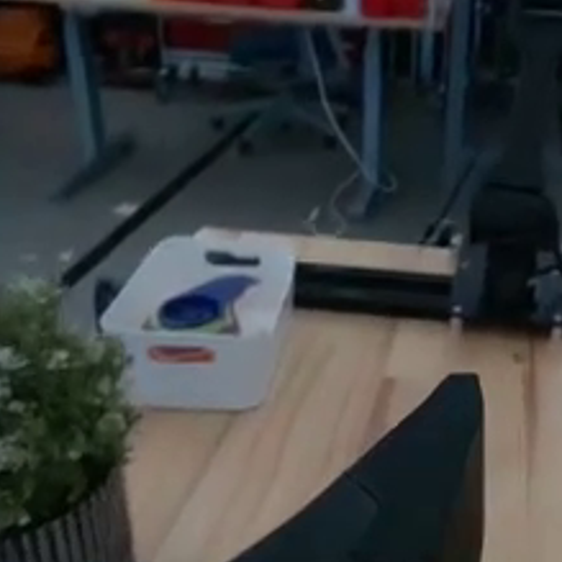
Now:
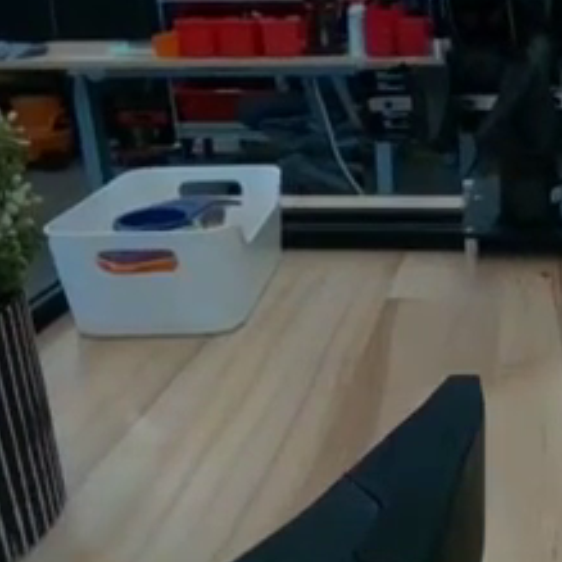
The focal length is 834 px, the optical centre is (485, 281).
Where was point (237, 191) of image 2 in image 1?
[256, 264]
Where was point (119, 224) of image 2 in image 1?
[163, 313]
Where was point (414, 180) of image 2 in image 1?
[400, 134]
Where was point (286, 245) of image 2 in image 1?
[296, 304]
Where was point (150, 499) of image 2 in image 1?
out of view
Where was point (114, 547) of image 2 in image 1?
out of view
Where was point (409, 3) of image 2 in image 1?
out of view
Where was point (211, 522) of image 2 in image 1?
out of view
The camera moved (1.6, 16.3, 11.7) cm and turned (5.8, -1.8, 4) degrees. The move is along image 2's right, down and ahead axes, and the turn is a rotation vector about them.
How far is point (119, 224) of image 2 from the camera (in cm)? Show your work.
Same point in image 1: (163, 313)
Lens distortion: small
Corrected for the turn = (163, 313) rotated by (-5.8, 1.8, -4) degrees = (196, 419)
Parallax in y = 419 - 224 = 195 px
Pixels from centre = 419 - 281 = 138 px
Depth = (focal length × move down - pixels from centre × move ahead) / parallax = (834 × 16.3 - 138 × 11.7) / 195 = (13594.2 - 1614.6) / 195 = 11979.6 / 195 = 61.4 cm
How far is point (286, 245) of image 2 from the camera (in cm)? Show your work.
Same point in image 1: (296, 304)
Lens distortion: small
Corrected for the turn = (296, 304) rotated by (-5.8, 1.8, -4) degrees = (327, 401)
Parallax in y = 401 - 245 = 156 px
Pixels from centre = 401 - 281 = 120 px
Depth = (focal length × move down - pixels from centre × move ahead) / parallax = (834 × 16.3 - 120 × 11.7) / 156 = (13594.2 - 1404) / 156 = 12190.2 / 156 = 78.1 cm
